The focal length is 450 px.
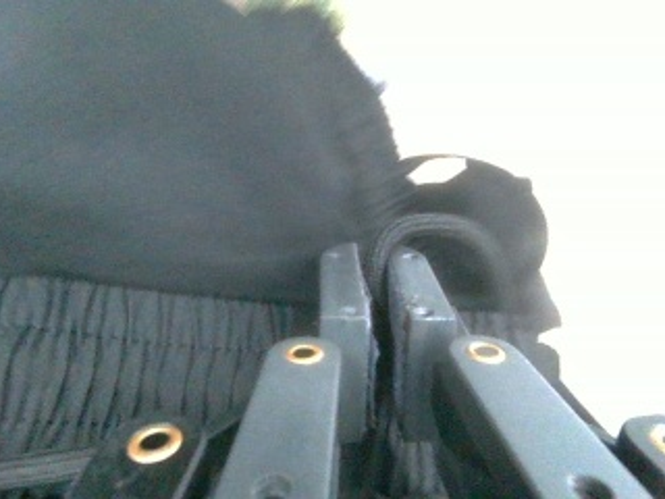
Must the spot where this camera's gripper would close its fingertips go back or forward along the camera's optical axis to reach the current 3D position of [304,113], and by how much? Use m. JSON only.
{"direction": "forward", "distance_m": 0.039}

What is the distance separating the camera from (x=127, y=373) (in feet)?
0.37

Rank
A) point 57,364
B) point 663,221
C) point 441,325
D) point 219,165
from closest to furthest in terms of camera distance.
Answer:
point 441,325 < point 57,364 < point 219,165 < point 663,221

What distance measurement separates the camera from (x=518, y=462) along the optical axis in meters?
0.05

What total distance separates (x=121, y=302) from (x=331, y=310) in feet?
0.24

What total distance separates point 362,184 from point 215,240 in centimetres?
5.1

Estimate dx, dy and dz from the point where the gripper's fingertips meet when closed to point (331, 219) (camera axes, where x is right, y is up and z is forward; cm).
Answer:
(-0.8, 1.6, 3.1)

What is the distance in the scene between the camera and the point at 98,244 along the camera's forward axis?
130 mm

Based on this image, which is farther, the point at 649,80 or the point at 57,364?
the point at 649,80

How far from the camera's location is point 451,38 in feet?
0.73

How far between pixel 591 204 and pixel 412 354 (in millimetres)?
168

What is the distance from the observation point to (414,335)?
76 millimetres

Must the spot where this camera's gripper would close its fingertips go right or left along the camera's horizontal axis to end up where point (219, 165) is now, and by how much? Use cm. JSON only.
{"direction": "left", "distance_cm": 4.4}

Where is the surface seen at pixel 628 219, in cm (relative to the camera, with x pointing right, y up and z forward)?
(13.4, 1.4, 20.4)

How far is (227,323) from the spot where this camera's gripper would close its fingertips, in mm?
45

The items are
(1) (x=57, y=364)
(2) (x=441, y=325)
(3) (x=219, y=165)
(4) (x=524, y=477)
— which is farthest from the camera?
(3) (x=219, y=165)

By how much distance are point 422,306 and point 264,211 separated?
0.08 metres

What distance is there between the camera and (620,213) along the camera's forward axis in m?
0.20

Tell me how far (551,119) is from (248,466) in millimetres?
220

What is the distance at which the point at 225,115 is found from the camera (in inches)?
5.76

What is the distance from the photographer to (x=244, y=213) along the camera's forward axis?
0.14m

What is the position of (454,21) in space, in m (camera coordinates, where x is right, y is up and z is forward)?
(0.061, 0.115, 0.228)

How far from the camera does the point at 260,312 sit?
13.5cm

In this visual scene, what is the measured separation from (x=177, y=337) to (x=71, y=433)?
0.03m

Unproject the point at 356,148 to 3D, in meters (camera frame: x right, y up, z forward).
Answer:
(0.008, 0.035, 0.155)

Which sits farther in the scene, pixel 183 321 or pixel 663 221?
pixel 663 221

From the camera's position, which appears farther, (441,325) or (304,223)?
(304,223)
